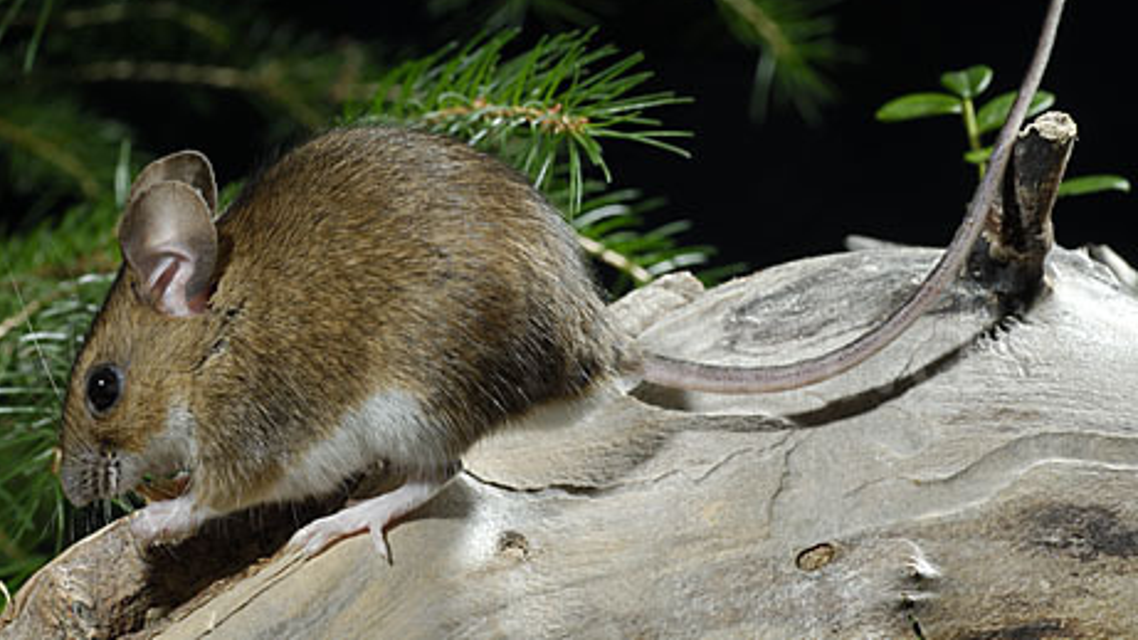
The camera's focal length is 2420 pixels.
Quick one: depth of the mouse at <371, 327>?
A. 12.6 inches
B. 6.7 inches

A

